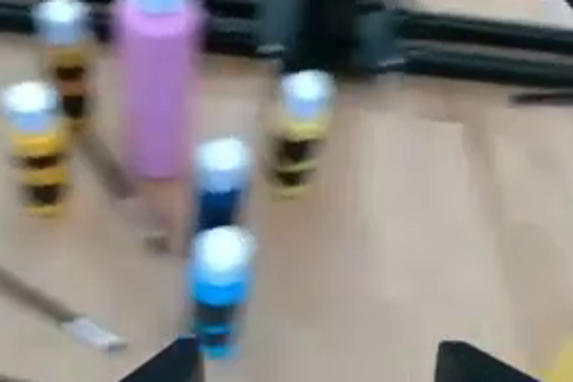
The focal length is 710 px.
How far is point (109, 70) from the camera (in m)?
0.599
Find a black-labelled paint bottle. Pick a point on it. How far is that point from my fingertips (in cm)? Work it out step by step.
Where the fingertips would meet: at (330, 370), depth ≈ 10.9 cm
Black-labelled paint bottle: at (224, 246), depth ≈ 38.3 cm
Ahead = object depth - fingertip depth = 38.3 - 10.9 = 27.4 cm
Right of the fingertips ≈ -3.1 cm
Down from the fingertips ≈ -2.1 cm
Total distance = √(ahead² + right² + down²) = √(27.4² + (-3.1)² + (-2.1)²) = 27.7 cm
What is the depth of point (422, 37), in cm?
66.4
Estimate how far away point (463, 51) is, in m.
0.660
